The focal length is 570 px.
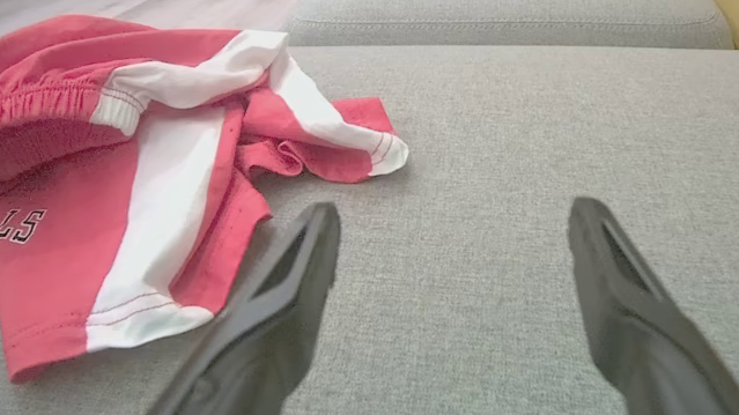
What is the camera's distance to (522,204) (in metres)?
0.257

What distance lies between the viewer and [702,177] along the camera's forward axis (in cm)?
26.0

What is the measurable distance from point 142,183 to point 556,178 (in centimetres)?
19.0

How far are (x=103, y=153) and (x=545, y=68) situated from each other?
0.281 m

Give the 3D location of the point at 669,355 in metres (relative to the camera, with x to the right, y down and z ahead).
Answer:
(0.038, 0.019, 0.069)

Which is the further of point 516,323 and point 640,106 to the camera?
point 640,106

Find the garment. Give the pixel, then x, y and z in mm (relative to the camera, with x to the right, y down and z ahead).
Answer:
(109,140), at (-119, -31, 278)

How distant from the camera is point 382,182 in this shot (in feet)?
0.925

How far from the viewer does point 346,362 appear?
0.206 meters

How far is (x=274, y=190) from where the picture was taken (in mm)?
286

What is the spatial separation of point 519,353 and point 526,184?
97mm

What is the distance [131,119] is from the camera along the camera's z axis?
0.885 ft

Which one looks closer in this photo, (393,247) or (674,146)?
(393,247)

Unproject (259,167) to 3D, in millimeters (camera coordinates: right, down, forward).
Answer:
(-53, -20, 290)

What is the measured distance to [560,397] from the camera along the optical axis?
185mm

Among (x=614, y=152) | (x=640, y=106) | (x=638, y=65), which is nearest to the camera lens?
(x=614, y=152)

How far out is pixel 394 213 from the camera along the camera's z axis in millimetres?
262

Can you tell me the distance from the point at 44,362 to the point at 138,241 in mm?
53
